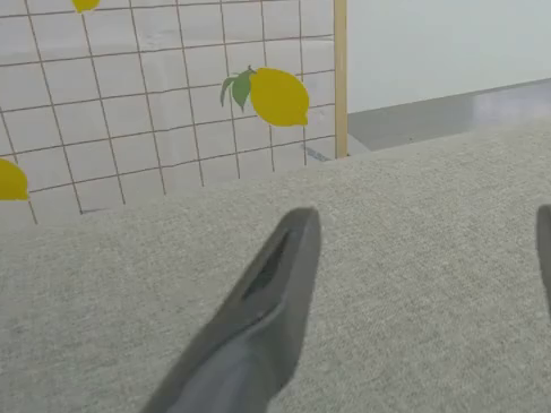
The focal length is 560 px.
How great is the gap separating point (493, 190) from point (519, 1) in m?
0.93

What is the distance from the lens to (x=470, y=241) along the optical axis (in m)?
0.20

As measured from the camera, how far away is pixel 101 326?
7.06 inches

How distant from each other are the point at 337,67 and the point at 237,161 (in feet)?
0.62

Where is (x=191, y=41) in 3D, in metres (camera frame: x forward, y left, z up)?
(0.688, 0.097, 0.197)

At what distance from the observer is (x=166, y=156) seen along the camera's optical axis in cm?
75.0

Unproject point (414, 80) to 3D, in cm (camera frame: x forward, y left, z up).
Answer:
(99.6, -25.1, 23.5)

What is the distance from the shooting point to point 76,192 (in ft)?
2.42

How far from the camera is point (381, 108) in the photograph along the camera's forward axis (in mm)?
1009

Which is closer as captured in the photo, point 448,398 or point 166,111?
point 448,398

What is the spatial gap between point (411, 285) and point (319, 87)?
24.43 inches

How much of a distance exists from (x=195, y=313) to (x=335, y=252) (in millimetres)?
51

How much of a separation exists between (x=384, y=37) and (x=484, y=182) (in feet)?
2.47

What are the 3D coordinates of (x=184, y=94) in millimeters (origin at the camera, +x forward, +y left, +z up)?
(716, 108, 139)

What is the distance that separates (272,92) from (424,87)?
0.39 m

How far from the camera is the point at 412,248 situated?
0.643 ft

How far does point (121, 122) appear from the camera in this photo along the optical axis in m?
0.71

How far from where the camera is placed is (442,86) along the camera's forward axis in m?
1.02

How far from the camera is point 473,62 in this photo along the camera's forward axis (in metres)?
1.02
